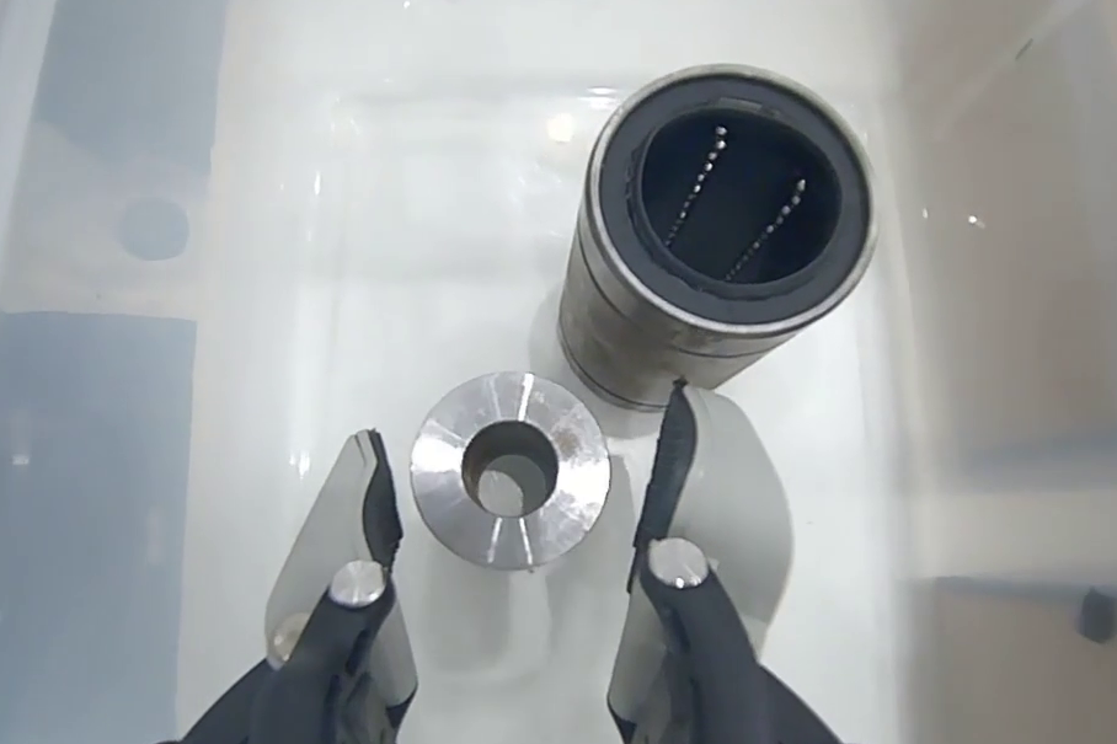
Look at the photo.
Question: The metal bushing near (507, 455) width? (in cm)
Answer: ~3.8cm.

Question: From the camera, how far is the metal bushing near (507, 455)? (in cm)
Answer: ~12.2cm.

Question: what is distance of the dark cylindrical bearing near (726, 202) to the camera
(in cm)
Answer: ~11.9cm.

